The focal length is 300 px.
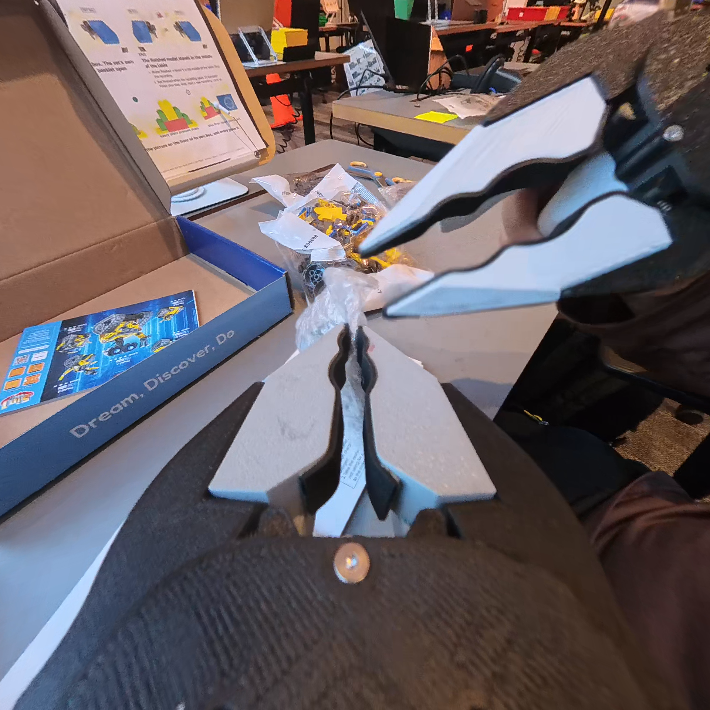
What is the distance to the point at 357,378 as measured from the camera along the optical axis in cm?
14.3

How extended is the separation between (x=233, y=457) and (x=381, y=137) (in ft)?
3.309

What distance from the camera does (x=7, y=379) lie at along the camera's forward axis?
29.9 centimetres

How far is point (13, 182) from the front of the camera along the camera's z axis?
323 millimetres

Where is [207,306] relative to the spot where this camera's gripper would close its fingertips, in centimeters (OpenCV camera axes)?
(-18.9, -4.8, 22.9)

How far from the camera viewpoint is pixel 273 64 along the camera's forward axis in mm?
1602

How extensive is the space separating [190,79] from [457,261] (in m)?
0.522

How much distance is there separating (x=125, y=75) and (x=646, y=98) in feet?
2.024

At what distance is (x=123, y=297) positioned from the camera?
390 mm

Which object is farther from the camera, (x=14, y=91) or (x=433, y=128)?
(x=433, y=128)

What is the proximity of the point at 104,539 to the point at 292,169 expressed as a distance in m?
0.764

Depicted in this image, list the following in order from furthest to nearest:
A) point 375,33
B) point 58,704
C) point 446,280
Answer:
point 375,33 > point 446,280 > point 58,704

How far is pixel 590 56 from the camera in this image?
109 millimetres

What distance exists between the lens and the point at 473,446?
2.94 inches

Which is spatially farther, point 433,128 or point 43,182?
point 433,128

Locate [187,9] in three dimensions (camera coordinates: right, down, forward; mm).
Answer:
(-266, -548, 473)

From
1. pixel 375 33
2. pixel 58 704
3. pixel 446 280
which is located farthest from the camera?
pixel 375 33

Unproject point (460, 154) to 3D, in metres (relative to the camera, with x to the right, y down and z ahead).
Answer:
(0.040, -0.076, 0.114)

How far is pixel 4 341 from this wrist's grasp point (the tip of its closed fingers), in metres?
0.437

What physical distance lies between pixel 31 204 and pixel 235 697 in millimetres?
503

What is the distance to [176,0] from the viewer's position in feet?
1.516

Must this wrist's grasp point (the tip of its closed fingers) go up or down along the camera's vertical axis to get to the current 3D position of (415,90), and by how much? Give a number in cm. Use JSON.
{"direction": "up", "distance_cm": 77.1}

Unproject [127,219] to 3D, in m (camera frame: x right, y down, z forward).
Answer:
(-0.300, -0.179, 0.392)

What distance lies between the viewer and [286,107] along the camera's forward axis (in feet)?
10.077

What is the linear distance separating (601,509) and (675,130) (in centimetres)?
30.9

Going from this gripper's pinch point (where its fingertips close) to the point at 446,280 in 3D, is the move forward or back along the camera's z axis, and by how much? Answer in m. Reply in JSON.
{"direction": "back", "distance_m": 0.040}
